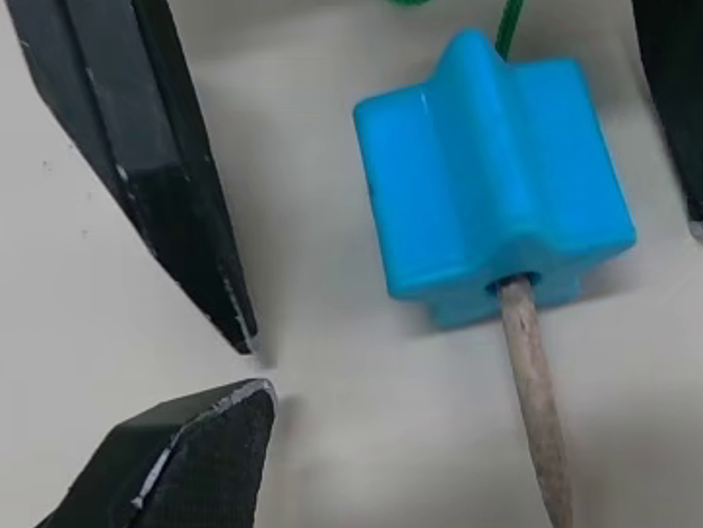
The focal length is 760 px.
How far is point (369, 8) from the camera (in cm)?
12.6
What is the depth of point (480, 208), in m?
0.096
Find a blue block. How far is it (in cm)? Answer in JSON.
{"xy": [488, 162], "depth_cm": 9.5}
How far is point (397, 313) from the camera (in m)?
0.113
